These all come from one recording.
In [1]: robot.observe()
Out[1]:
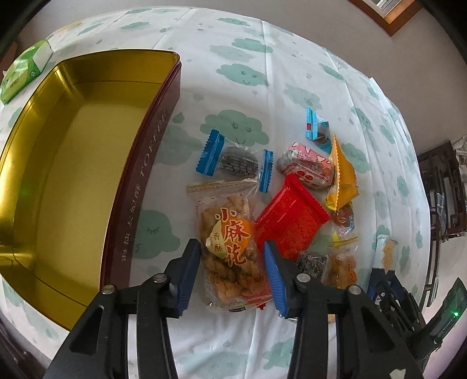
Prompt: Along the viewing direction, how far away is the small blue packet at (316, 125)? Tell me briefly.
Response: Its depth is about 16.6 centimeters.

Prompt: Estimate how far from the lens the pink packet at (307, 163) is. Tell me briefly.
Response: 14.4 centimeters, roughly.

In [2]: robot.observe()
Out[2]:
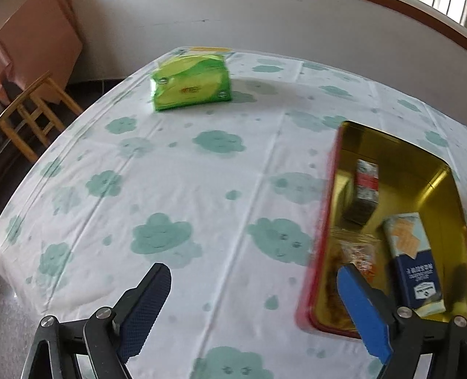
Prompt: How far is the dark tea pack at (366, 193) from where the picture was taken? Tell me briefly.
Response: Roughly 19.1 centimeters.

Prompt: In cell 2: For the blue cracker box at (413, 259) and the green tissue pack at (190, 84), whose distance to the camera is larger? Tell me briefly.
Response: The green tissue pack is more distant.

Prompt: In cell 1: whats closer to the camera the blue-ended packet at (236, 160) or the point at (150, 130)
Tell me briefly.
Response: The point at (150, 130) is closest.

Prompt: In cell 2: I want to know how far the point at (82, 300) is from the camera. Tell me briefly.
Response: Somewhere near 17.5 centimeters.

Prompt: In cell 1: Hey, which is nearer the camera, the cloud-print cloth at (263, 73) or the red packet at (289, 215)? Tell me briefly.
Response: The red packet sits closer.

